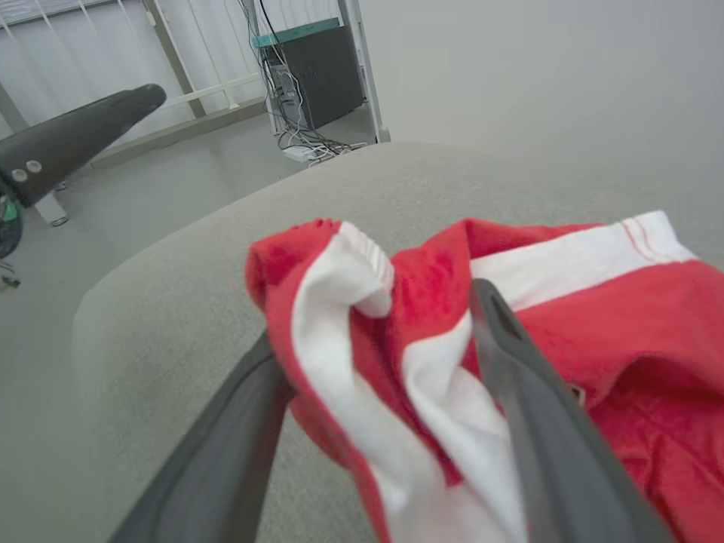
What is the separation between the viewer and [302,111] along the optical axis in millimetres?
1977

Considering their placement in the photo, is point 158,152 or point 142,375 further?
point 158,152

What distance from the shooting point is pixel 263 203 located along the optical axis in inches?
18.22

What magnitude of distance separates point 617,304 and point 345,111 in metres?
2.507

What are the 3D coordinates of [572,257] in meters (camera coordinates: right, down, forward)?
(0.076, -0.005, 0.126)

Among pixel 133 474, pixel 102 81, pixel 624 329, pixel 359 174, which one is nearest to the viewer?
pixel 624 329

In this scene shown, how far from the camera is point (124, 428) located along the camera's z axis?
0.238 meters

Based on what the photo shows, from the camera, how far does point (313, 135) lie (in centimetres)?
214.8

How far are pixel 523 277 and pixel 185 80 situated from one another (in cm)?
271.6

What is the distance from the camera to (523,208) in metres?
0.312

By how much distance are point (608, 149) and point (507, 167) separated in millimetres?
335

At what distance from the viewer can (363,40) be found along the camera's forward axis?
974 mm

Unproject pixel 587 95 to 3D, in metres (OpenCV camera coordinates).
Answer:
(0.383, -0.301, 0.581)

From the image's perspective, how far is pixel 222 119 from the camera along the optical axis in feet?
8.203

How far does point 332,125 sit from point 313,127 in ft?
0.701

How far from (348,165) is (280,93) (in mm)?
1622

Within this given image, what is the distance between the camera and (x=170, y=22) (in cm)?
215.4

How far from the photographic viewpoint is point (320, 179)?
49.2 centimetres

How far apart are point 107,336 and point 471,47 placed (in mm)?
778

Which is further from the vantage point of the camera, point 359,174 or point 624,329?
point 359,174

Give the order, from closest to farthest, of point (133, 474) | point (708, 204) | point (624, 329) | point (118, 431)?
point (624, 329), point (133, 474), point (118, 431), point (708, 204)

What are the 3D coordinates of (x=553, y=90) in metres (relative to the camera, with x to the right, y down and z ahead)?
(0.344, -0.327, 0.624)

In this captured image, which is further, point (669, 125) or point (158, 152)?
point (158, 152)
